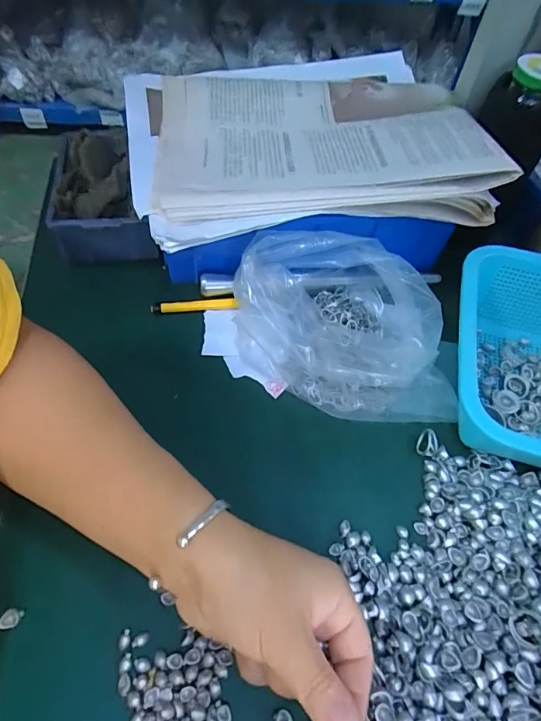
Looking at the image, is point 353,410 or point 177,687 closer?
point 177,687

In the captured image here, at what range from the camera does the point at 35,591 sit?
274 mm

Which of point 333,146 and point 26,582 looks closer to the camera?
point 26,582

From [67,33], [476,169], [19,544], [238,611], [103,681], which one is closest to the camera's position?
[238,611]

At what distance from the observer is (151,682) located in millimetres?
253

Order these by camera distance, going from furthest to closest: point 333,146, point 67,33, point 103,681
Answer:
1. point 67,33
2. point 333,146
3. point 103,681

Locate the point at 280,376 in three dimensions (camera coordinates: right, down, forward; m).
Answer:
(0.008, 0.014, 0.378)

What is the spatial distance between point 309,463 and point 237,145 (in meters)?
0.271

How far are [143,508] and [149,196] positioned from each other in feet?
0.779

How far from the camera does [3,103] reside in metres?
1.941

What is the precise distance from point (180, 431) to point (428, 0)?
1.642 m

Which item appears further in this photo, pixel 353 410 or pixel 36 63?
pixel 36 63

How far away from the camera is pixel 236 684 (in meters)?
0.256

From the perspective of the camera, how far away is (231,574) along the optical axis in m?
0.212

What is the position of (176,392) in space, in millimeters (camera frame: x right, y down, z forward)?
(-79, 27, 369)

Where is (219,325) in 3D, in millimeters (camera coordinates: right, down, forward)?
(-47, -32, 403)

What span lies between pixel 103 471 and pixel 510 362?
0.351 meters

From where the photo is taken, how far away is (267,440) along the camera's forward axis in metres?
0.350

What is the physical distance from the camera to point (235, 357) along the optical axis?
15.12 inches

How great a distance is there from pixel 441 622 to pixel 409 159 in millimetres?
334

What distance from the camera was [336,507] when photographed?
31.7 cm

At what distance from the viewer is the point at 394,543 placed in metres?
0.309

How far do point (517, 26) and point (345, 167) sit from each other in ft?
0.644
